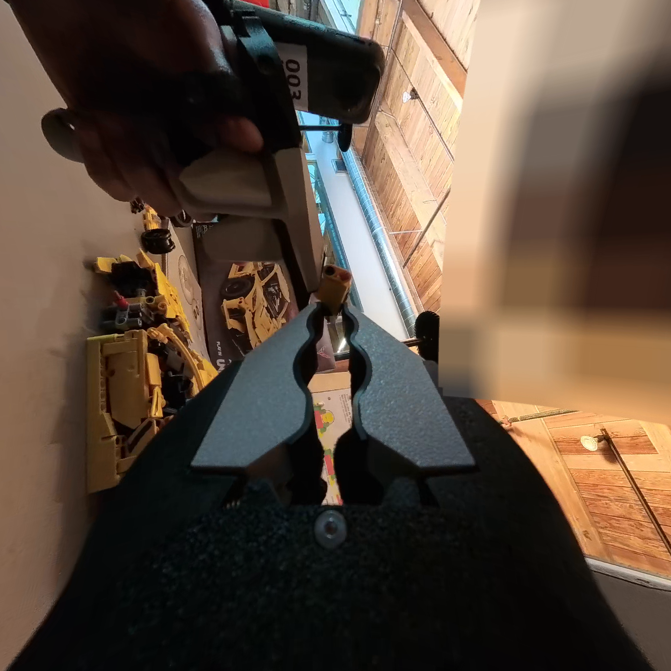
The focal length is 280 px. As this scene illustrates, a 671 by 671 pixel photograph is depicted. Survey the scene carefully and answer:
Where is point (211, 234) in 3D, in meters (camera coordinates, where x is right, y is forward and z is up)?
(-0.076, 0.173, 0.062)

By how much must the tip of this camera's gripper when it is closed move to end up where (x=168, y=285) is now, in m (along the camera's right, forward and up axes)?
(-0.164, 0.125, 0.034)

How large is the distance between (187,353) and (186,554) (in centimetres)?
20.7

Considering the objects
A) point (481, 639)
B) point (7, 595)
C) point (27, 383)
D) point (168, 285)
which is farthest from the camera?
point (168, 285)

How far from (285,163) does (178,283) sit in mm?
379

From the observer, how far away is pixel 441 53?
129.80 inches

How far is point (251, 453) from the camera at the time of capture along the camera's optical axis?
0.066 meters

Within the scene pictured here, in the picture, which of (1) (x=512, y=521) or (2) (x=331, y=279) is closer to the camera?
(1) (x=512, y=521)

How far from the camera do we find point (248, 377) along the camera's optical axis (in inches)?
3.48

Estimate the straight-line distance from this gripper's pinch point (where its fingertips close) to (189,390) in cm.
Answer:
16.0

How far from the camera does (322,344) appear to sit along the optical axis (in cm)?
64.9

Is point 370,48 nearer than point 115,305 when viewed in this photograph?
Yes

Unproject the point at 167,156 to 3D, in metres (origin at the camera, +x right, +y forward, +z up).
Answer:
(-0.086, 0.145, 0.092)

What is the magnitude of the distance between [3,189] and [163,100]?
102 millimetres

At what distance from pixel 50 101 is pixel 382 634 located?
344mm

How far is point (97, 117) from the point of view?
0.139m

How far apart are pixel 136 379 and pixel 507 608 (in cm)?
22.9

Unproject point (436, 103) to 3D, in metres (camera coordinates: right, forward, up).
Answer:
(1.343, 3.737, 3.083)

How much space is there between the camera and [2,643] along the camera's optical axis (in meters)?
0.113

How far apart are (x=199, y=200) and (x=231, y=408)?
0.333 feet

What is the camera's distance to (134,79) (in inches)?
5.61

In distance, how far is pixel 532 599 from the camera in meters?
0.042

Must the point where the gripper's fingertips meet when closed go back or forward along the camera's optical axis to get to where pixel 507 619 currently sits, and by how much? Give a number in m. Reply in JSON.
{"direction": "back", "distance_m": 0.112}

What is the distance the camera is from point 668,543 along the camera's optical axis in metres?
2.087

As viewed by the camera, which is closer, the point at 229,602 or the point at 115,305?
the point at 229,602

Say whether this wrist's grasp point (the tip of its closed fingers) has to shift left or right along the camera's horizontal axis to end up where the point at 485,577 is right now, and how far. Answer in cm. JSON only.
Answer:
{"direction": "right", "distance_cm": 2.4}

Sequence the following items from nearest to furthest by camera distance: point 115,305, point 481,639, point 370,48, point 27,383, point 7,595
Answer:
point 481,639
point 7,595
point 27,383
point 370,48
point 115,305
